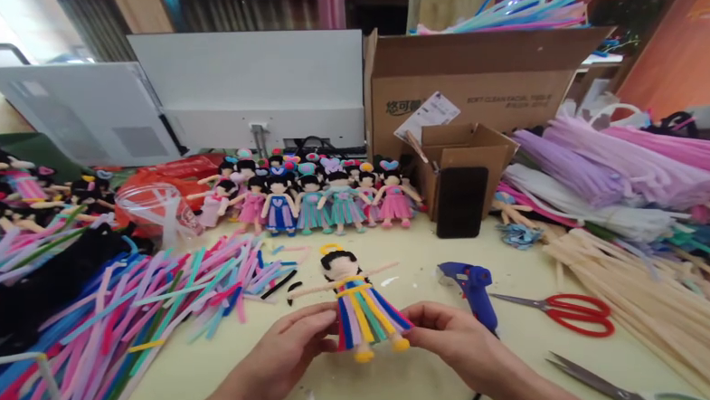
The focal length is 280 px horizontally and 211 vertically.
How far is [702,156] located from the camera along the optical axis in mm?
404

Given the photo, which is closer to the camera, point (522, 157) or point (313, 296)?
point (313, 296)

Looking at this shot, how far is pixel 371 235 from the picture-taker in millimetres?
544

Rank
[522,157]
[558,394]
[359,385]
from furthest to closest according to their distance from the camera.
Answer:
1. [522,157]
2. [359,385]
3. [558,394]

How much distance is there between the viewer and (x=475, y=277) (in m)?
0.318

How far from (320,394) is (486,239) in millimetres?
421

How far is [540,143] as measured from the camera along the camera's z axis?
0.570 m

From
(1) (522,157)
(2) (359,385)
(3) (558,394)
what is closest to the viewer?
(3) (558,394)

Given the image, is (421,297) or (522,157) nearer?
(421,297)

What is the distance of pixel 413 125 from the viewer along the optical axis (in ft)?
2.157

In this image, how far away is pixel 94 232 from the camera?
0.414 m

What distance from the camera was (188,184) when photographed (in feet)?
2.206

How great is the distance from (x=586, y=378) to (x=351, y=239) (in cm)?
40.7

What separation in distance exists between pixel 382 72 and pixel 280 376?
2.140ft

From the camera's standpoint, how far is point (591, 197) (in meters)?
0.411

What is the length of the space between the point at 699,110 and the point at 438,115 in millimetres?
516

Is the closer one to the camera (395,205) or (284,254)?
(284,254)

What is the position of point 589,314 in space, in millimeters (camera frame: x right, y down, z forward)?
(314, 202, 336)

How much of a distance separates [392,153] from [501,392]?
61.3cm

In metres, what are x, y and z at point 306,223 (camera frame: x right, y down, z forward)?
(-0.092, 0.063, 0.548)

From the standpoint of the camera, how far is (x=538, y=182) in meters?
0.536

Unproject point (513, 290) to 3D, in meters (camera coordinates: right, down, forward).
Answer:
(0.236, 0.177, 0.387)

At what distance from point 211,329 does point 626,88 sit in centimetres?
107.4
